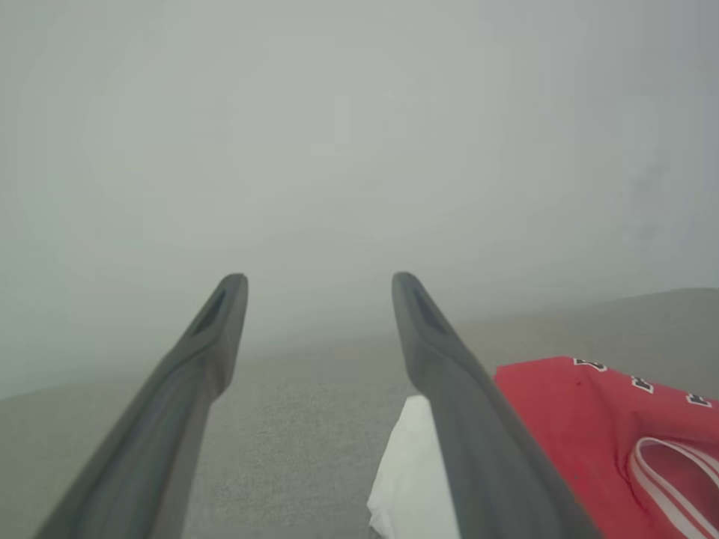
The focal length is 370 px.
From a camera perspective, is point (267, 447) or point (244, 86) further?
point (244, 86)

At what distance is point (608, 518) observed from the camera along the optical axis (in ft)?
0.755

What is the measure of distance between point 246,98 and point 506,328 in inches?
17.82

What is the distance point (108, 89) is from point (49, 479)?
445 millimetres

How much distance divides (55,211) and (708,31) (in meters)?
1.061

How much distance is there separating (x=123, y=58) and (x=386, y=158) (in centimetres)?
37.5

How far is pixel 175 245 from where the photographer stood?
0.528 m

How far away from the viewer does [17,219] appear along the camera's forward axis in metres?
0.465

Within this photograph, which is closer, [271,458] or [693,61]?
[271,458]

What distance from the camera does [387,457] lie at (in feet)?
0.947

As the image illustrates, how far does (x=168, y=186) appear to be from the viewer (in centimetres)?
49.5

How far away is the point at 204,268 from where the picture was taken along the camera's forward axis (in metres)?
0.551

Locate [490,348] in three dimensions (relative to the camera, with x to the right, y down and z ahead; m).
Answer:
(0.145, 0.088, 0.421)

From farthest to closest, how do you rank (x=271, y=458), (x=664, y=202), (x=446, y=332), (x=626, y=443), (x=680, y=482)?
(x=664, y=202)
(x=271, y=458)
(x=626, y=443)
(x=680, y=482)
(x=446, y=332)

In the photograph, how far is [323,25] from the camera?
467mm

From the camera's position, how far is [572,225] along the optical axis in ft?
2.202

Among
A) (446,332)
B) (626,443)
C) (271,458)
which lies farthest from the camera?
(271,458)

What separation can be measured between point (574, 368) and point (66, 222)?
632mm

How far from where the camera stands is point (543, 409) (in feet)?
0.952

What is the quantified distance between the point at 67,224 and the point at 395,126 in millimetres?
495

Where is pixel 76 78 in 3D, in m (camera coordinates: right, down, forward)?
(-0.363, -0.245, 0.423)

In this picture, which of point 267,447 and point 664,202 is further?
point 664,202

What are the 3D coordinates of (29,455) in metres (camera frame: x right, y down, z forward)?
(-0.298, 0.170, 0.300)
